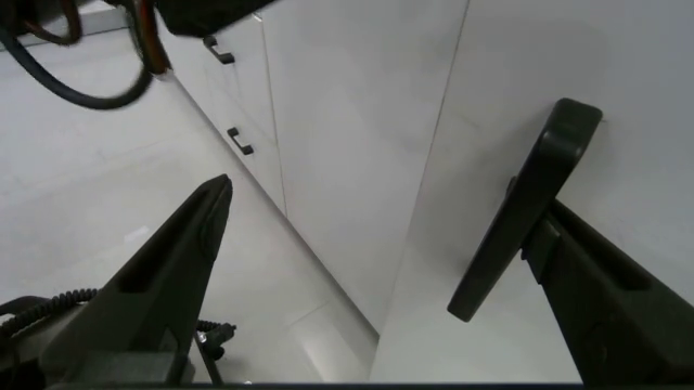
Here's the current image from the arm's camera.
What is the depth value of the surface at (602,204) in mm? A rough figure will do. Answer in JSON.
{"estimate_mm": 206}
Which is at less depth: the surface at (241,259) or the surface at (633,59)? Answer in JSON.
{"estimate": "surface at (633,59)"}
From this vantage point, how far off is the surface at (196,128) in mm? A rough figure will do. Answer in JSON.
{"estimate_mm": 1204}
At what distance from the camera does the surface at (499,156) appear in mm? A rough figure will do. Answer in JSON.
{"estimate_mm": 268}
From where the camera is, is the surface at (600,22) the more distant one compared to the surface at (67,190)? Answer in JSON.
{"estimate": false}
What is the true 3D distance from the surface at (196,128) to the surface at (67,190) in mm? A rough figure will do. Answer in JSON.
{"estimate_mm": 425}
Please compute the straight-line distance between the surface at (633,59) and the surface at (241,259). Measure in mm. A rough figure will do. Answer in JSON.
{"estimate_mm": 827}
